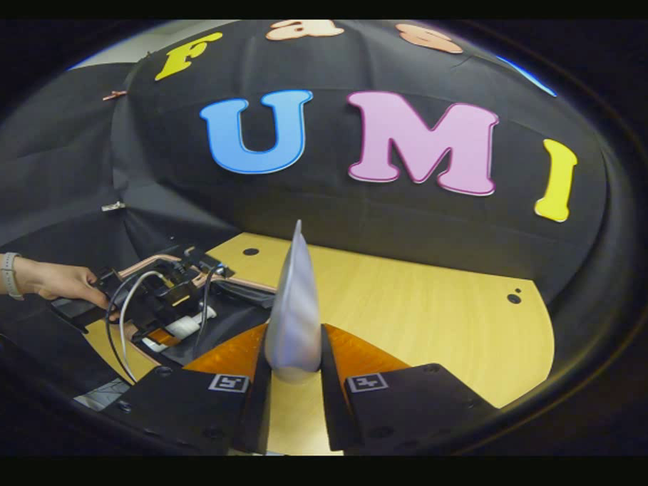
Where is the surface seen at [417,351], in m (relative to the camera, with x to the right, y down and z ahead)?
(0.194, 0.232, 0.336)

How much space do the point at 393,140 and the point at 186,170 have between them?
61.5 centimetres

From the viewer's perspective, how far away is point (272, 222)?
27.98 inches

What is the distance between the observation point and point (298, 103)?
43.2 centimetres

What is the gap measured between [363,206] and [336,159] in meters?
0.160

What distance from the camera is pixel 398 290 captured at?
520mm

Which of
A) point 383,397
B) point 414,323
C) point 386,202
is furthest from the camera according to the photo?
point 386,202

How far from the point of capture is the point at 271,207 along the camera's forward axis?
662 millimetres

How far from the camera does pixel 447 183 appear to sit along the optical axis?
1.469 feet

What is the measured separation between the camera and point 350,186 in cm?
54.8

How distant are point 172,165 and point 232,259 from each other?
417mm

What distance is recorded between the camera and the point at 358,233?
0.639 meters

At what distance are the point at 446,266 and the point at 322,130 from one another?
1.874 ft

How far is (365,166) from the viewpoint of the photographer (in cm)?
50.0

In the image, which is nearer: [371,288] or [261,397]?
[261,397]

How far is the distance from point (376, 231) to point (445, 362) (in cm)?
44.3

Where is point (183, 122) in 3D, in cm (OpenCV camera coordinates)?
(-40.5, -43.9, 44.3)

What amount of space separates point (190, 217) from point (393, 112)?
0.753 meters

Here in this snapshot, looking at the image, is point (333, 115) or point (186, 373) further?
point (333, 115)

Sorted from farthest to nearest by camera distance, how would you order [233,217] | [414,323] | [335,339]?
[233,217], [414,323], [335,339]

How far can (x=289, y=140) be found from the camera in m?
0.506

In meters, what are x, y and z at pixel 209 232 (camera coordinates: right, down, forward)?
(-0.433, -0.050, 0.741)
